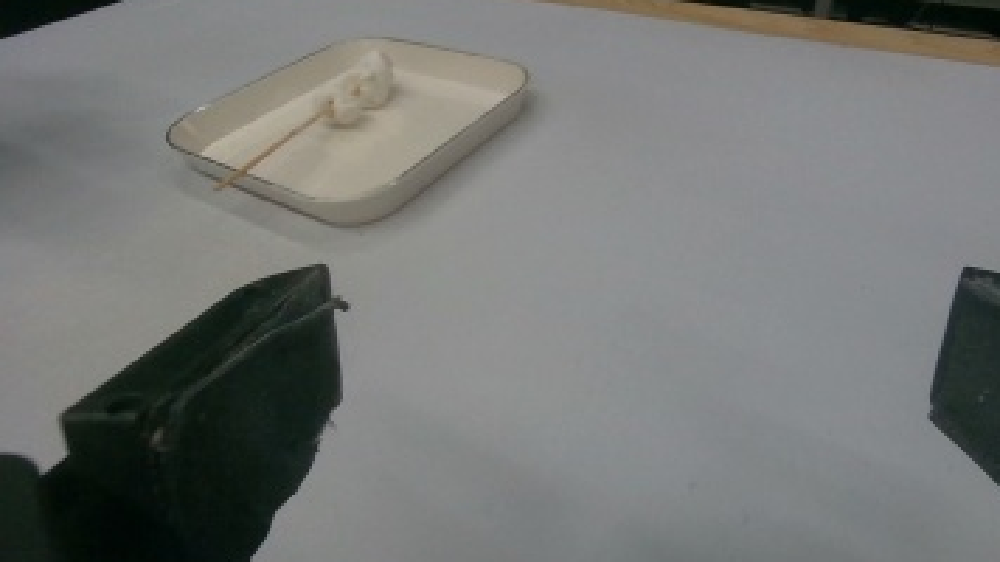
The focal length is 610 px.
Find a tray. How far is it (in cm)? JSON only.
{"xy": [344, 175], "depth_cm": 29.9}
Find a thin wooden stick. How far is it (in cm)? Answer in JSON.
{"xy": [242, 170], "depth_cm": 28.0}
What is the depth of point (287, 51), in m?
0.434
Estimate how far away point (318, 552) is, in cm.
16.1
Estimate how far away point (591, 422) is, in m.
0.187
